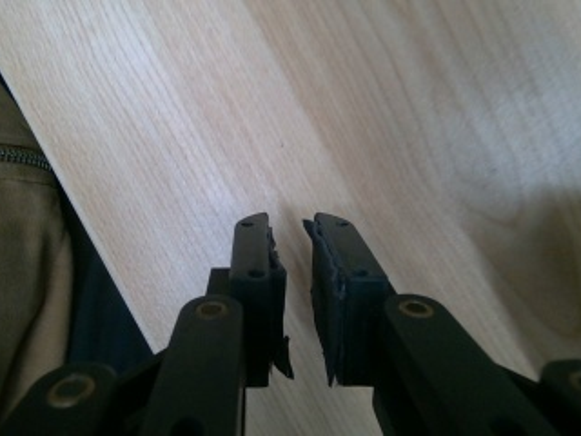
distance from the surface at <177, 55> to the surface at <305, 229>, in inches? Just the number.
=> 2.7
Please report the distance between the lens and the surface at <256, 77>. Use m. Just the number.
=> 0.120
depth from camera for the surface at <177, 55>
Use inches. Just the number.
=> 4.8
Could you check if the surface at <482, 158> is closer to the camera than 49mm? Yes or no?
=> no
